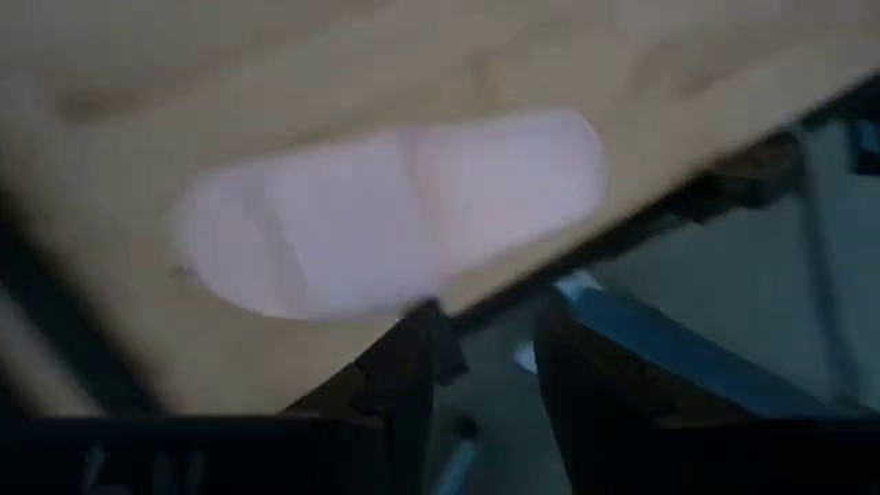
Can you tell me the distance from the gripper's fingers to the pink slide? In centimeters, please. 18.4 centimetres.
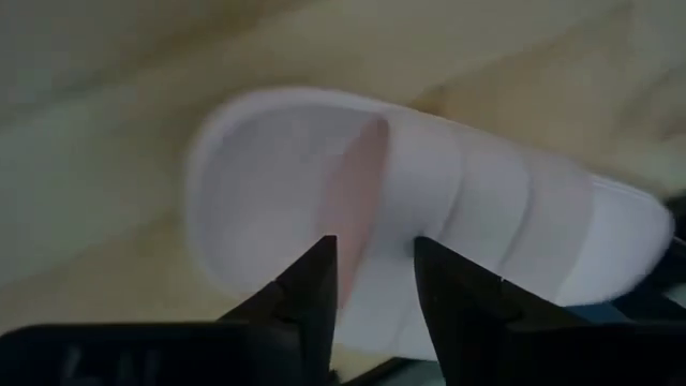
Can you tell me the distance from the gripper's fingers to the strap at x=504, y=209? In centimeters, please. 5.2 centimetres.
